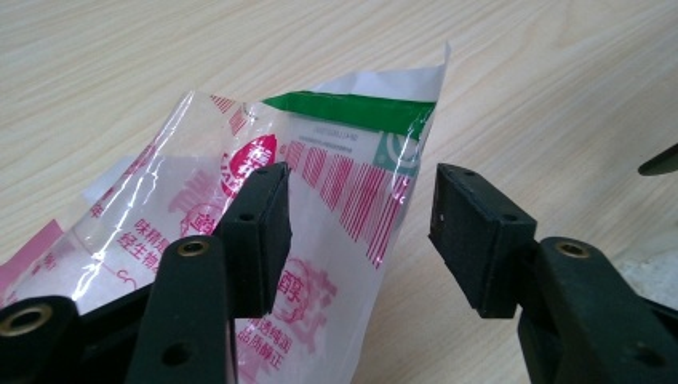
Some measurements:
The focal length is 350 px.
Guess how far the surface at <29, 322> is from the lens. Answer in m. 0.057 meters.
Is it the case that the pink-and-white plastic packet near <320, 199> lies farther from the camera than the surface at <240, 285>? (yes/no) yes
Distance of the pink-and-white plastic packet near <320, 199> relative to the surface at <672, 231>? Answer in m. Roughly 0.160 meters.
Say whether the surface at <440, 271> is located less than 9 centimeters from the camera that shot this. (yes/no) no
